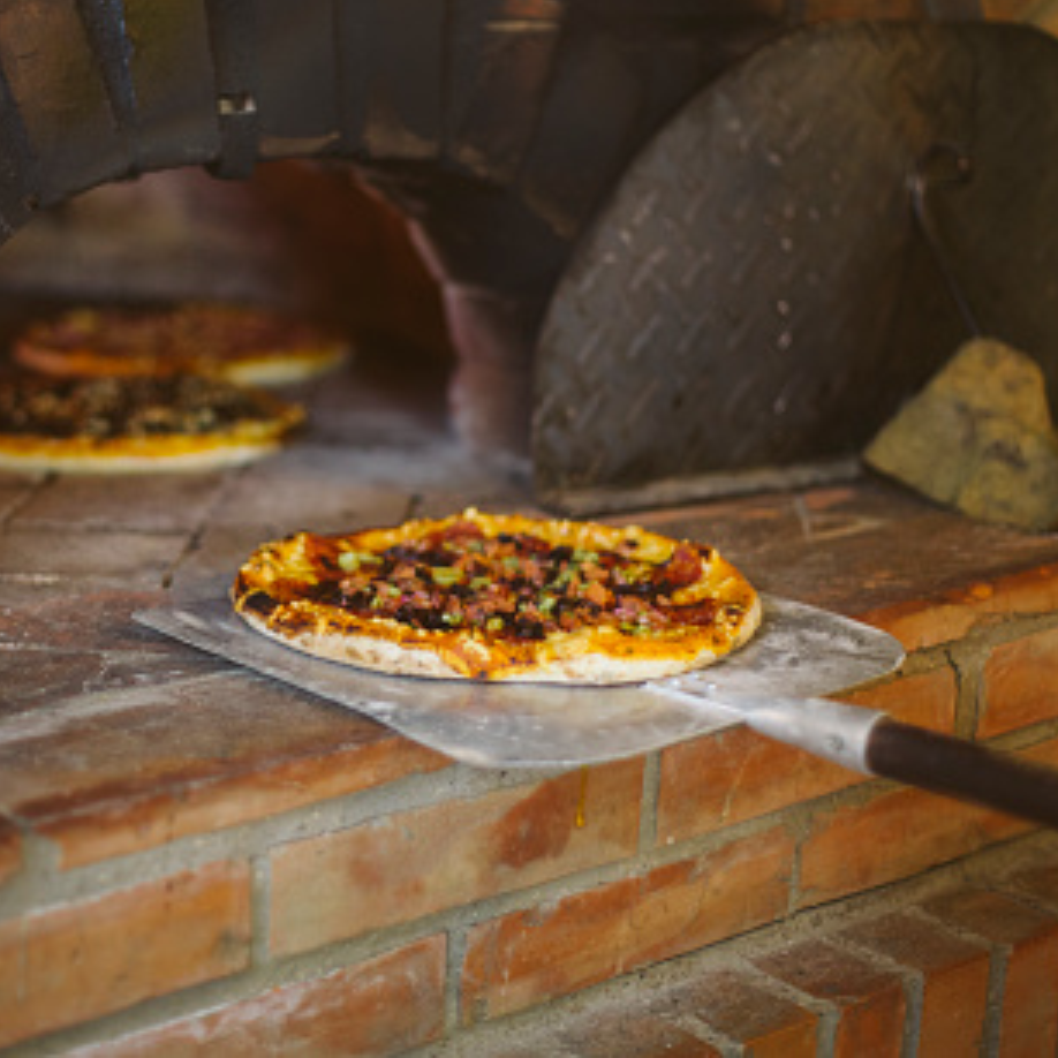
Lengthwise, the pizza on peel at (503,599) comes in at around 0.26 meters.
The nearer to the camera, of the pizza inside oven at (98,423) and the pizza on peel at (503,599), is the pizza on peel.
